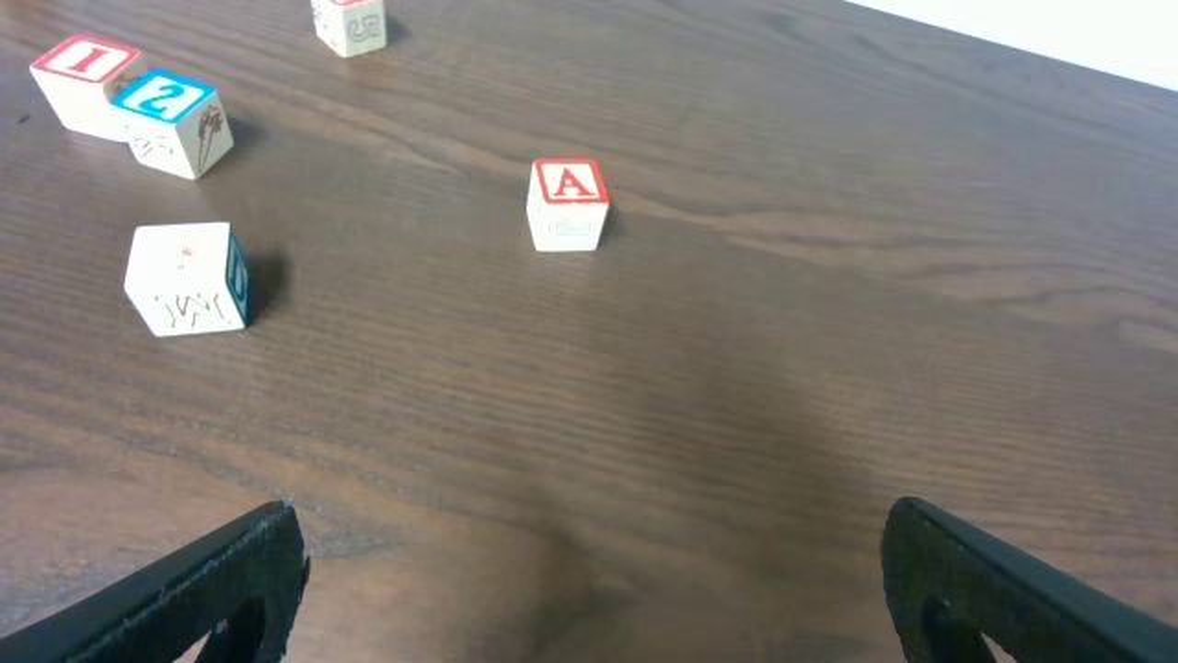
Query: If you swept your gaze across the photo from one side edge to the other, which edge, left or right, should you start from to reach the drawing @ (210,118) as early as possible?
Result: left
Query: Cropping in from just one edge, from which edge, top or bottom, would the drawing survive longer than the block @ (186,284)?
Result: bottom
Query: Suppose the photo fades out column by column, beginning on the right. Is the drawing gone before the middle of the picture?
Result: no
